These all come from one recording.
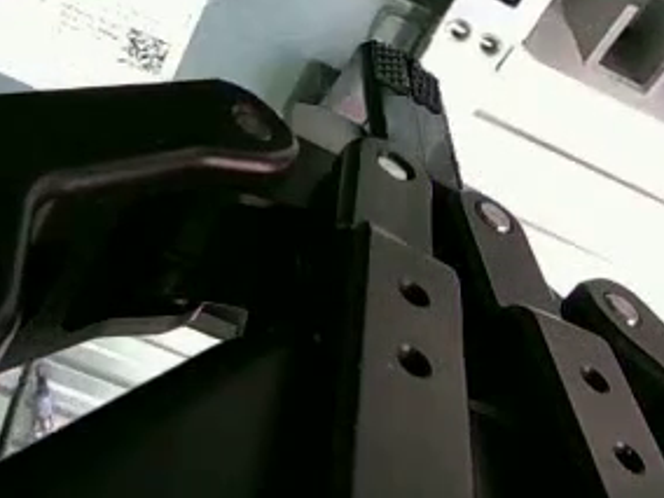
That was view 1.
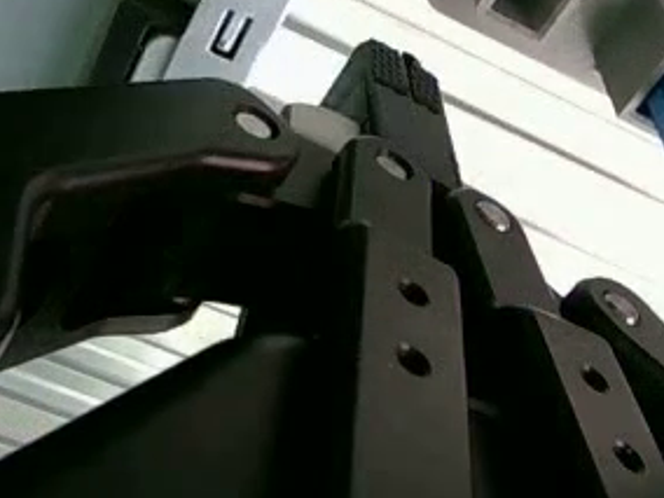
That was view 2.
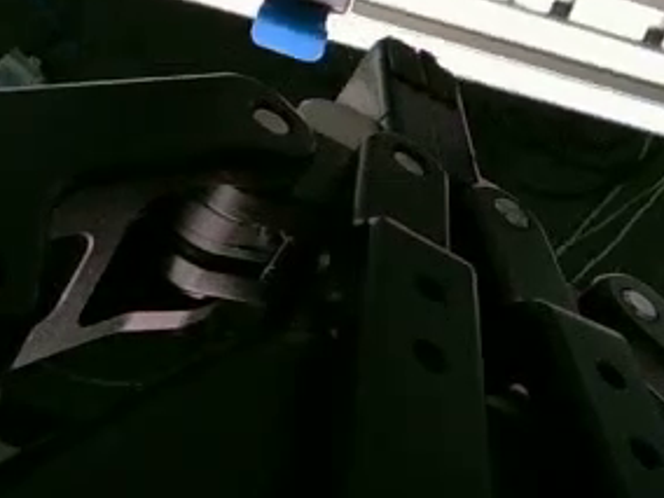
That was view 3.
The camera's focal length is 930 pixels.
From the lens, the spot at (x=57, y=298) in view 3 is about 10 cm away.
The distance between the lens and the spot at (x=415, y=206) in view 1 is 12 cm.
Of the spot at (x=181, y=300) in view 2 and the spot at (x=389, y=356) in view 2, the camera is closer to the spot at (x=389, y=356) in view 2.
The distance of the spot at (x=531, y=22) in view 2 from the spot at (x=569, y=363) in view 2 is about 25 cm.
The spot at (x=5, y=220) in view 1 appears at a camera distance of 8 cm.
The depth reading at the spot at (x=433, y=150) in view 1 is 14 cm.
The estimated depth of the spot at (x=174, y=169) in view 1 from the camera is 10 cm.
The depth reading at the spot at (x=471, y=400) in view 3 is 8 cm.
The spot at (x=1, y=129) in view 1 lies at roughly 9 cm from the camera.
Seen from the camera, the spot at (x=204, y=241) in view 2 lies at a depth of 11 cm.
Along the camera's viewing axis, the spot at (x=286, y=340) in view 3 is 9 cm out.
